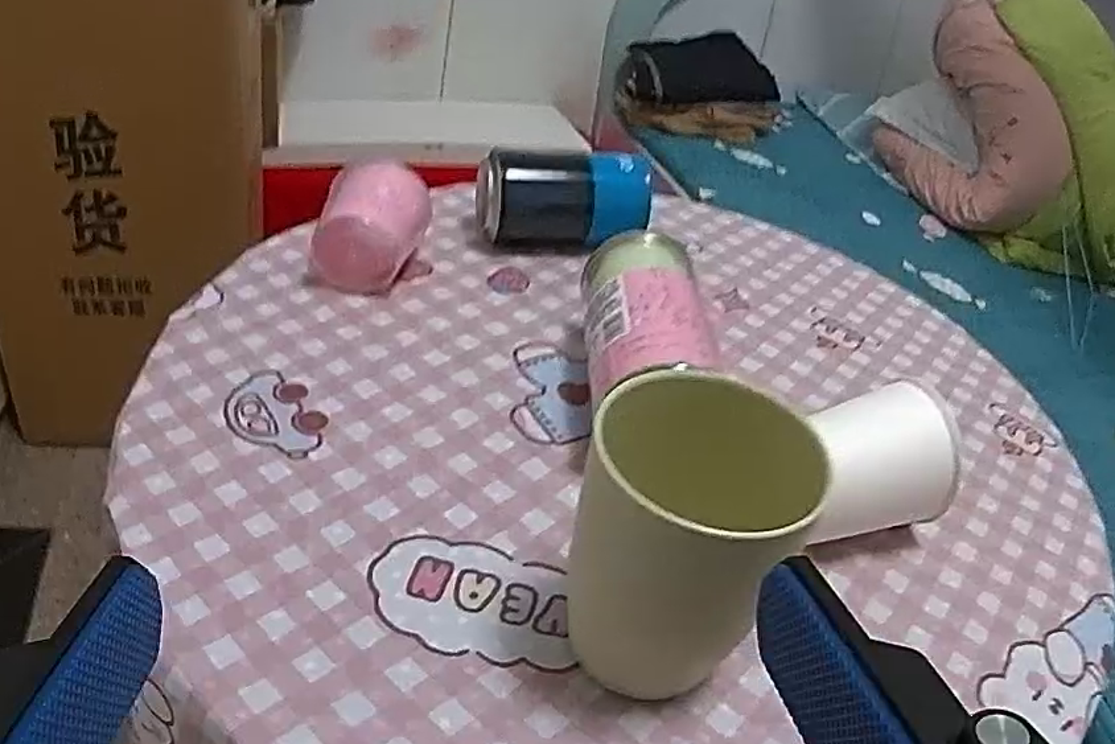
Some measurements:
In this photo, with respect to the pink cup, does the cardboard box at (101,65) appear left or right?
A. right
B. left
B

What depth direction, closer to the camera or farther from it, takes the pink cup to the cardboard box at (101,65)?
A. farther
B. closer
A

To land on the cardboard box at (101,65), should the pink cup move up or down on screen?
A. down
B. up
B

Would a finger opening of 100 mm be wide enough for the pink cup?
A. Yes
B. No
A

